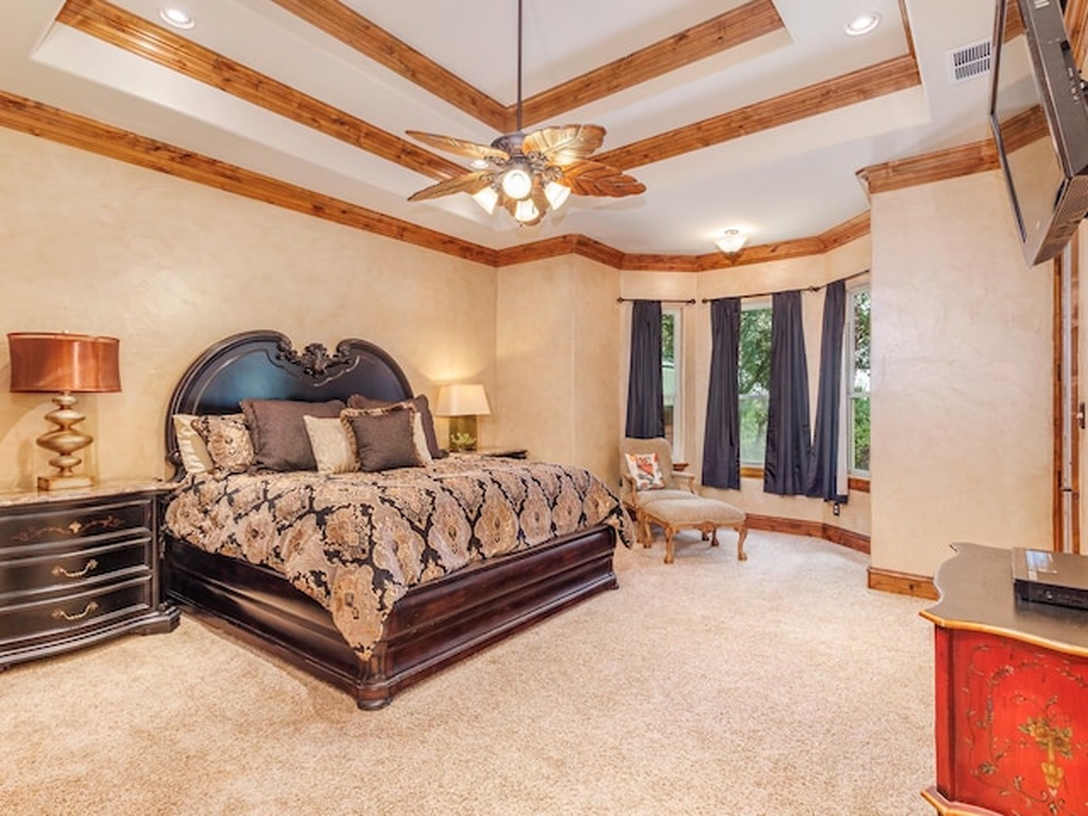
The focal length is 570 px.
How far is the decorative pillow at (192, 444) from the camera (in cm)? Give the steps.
Opposite edges: (181, 414), (200, 473)
Real size ≈ 37.9 cm
Size in pixels = √((200 − 181)² + (473 − 414)²) = 62 px
Distance from the camera = focal length × real size ÷ size in pixels = 570 × 37.9 ÷ 62 = 348.4 cm
